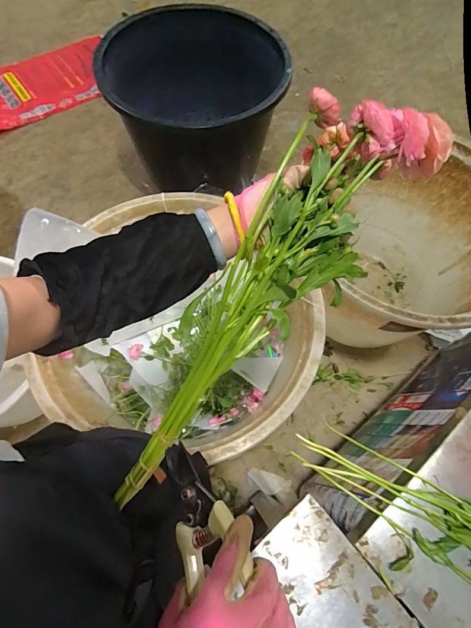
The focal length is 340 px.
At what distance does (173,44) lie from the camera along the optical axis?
4.724 ft

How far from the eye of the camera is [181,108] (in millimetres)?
1668

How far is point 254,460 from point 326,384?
1.325ft

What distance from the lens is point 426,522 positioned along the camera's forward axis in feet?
1.683

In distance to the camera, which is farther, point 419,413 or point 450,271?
point 450,271

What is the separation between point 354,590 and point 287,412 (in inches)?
13.38

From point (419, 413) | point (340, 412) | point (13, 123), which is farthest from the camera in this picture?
point (13, 123)

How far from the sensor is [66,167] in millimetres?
1775

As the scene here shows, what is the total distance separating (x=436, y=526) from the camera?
1.673 ft

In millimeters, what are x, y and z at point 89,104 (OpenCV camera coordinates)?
(-850, -1219, 1989)

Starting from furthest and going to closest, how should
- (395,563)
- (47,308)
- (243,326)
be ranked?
(395,563) → (243,326) → (47,308)

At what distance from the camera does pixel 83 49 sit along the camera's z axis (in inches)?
82.96

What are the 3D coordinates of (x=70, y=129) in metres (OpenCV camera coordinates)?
(-0.929, -1.039, 1.924)

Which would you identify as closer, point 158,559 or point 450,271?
point 158,559

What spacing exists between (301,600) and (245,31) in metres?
1.787

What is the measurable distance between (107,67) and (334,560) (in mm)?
1581

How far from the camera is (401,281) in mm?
1567

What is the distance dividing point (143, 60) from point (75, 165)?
0.626 m

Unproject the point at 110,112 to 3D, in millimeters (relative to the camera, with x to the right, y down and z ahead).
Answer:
(-708, -1142, 1941)

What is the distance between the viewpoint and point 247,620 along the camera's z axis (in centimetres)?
24.1

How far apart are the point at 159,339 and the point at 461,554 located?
89.6 cm

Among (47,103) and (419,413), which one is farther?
(47,103)

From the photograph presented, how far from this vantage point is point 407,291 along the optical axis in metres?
1.546
